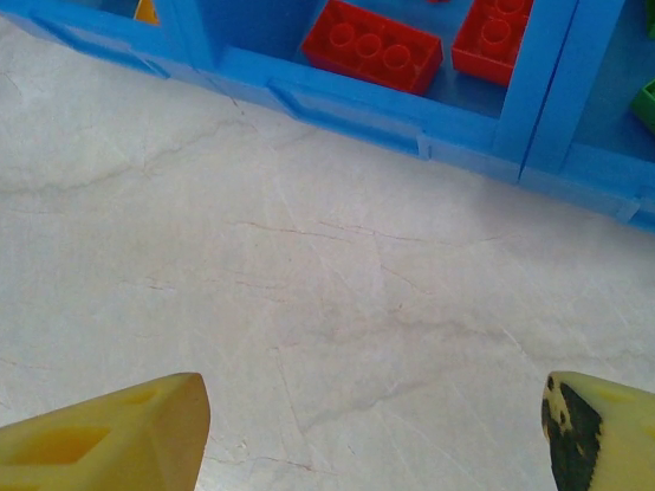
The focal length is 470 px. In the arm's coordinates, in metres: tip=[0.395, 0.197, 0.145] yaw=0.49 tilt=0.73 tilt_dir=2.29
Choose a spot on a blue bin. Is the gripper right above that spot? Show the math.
Blue bin: at (594, 157)
Where the gripper would land: (430, 362)
Gap right in the image: about 0.066 m
Gap up in the image: about 0.073 m
Image right, in the arm's axes = (cos(yaw), sin(yaw)) = (cos(0.49), sin(0.49)) = (0.882, 0.471)
Image up, in the arm's axes = (-sin(yaw), cos(yaw)) = (-0.471, 0.882)
Move = gap right * image right + gap up * image up = 0.066 * (0.882, 0.471) + 0.073 * (-0.471, 0.882) = (0.024, 0.095) m
New position = tip + move = (0.395, 0.197) + (0.024, 0.095) = (0.419, 0.292) m
Distance to move = sqrt(0.024^2 + 0.095^2) = 0.098 m
Lined up (within 0.02 m)? 0.098 >= 0.02, so no
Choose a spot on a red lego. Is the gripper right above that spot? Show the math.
Red lego: at (355, 43)
Where the gripper would land: (430, 362)
Gap right in the image: about -0.028 m
Gap up in the image: about 0.154 m
Image right, in the arm's axes = (cos(yaw), sin(yaw)) = (cos(0.49), sin(0.49)) = (0.882, 0.471)
Image up, in the arm's axes = (-sin(yaw), cos(yaw)) = (-0.471, 0.882)
Move = gap right * image right + gap up * image up = -0.028 * (0.882, 0.471) + 0.154 * (-0.471, 0.882) = (-0.097, 0.123) m
New position = tip + move = (0.395, 0.197) + (-0.097, 0.123) = (0.298, 0.320) m
Distance to move = sqrt((-0.097)^2 + 0.123^2) = 0.157 m
Lined up (within 0.02 m)? 0.157 >= 0.02, so no
